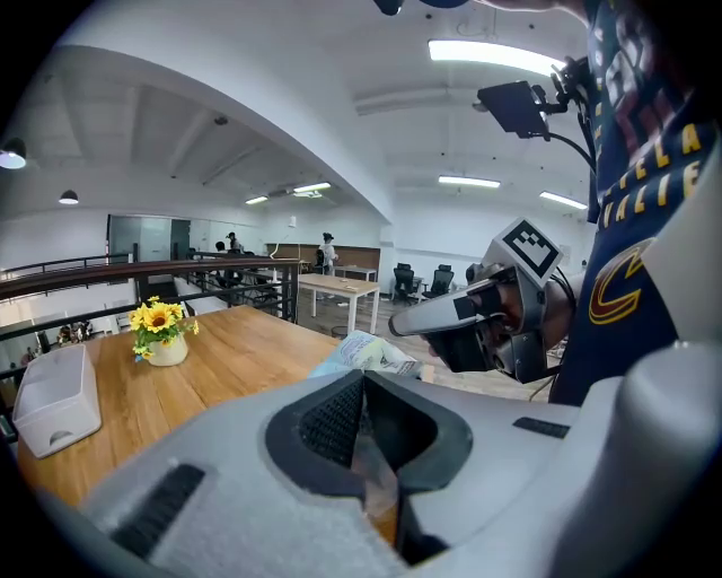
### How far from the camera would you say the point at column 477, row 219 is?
362.0 cm

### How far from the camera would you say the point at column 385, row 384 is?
8.7 cm

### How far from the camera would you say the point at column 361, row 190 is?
257.8 cm

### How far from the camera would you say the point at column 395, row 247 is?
458.4 cm

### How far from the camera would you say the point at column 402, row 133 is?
240.4 cm

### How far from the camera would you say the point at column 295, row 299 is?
173.0 cm

